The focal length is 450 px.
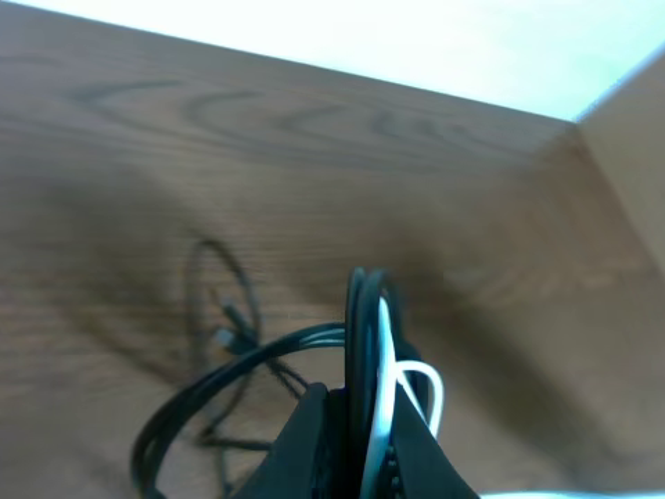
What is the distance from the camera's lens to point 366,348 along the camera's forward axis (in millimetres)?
81

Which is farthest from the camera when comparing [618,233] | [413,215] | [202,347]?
[618,233]

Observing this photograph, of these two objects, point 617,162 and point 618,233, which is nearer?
point 618,233

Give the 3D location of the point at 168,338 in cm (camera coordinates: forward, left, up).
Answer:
(34.1, 12.2, -6.7)

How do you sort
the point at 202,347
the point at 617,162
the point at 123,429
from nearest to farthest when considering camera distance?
the point at 123,429 < the point at 202,347 < the point at 617,162

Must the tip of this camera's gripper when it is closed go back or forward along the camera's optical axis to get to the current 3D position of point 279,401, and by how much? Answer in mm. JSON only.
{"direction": "forward", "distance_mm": 261}

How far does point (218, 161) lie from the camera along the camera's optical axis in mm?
440

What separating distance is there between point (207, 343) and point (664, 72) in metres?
0.891

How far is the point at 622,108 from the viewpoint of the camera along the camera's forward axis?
0.828 m

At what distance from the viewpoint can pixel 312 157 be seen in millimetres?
502

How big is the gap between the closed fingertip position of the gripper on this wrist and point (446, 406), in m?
0.370

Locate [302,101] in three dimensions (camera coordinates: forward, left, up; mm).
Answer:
(539, 35, 176)

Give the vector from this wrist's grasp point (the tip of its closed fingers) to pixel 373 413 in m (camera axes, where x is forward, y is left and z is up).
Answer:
(-0.018, -0.003, 0.006)

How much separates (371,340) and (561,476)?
494mm

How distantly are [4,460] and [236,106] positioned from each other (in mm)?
361

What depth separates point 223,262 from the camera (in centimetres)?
39.2

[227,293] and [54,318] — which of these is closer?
[54,318]

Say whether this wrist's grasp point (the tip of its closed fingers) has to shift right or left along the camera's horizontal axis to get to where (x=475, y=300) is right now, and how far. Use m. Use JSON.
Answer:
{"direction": "right", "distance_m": 0.164}

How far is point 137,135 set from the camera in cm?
41.2

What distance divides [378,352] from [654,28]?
2.968ft

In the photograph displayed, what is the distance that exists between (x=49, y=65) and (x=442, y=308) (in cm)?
43.8

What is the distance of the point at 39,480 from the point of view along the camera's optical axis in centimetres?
27.1

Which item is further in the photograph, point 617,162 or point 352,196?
point 617,162

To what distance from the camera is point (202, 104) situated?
1.524 feet

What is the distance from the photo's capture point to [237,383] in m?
0.349

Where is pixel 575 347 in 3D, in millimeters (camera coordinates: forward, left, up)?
(569, -318, -128)

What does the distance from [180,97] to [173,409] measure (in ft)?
0.979
